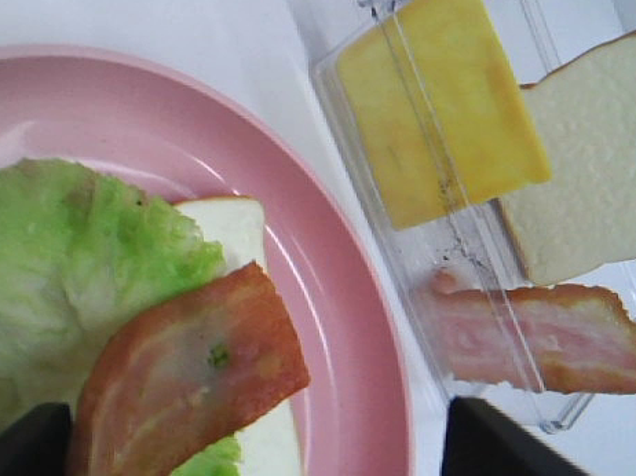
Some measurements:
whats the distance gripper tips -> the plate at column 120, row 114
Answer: 12.7cm
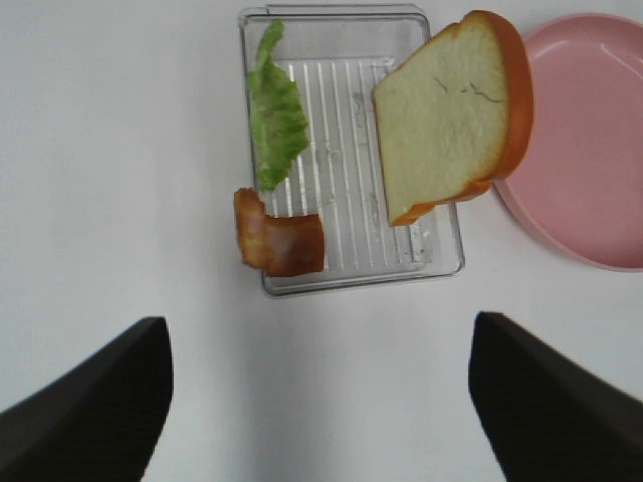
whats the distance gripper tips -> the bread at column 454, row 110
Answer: 21.0cm
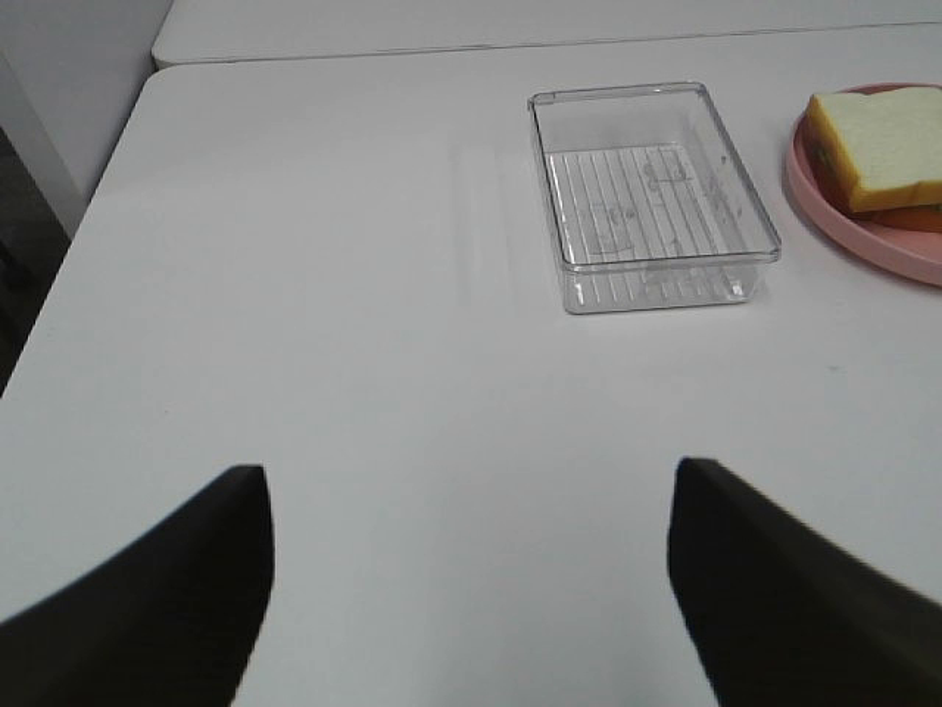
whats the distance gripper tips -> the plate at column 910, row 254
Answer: 44.5cm
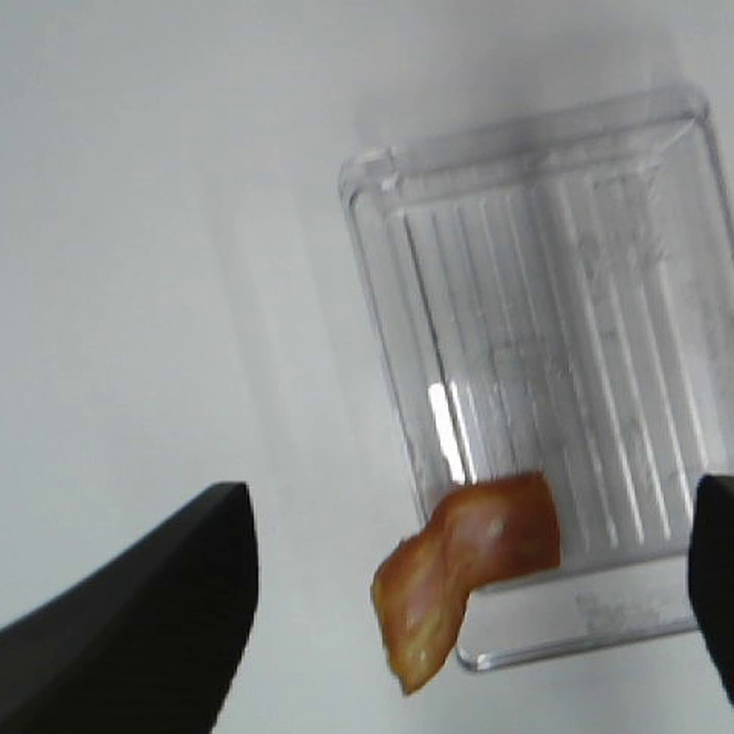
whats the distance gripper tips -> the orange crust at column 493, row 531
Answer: 20.1cm
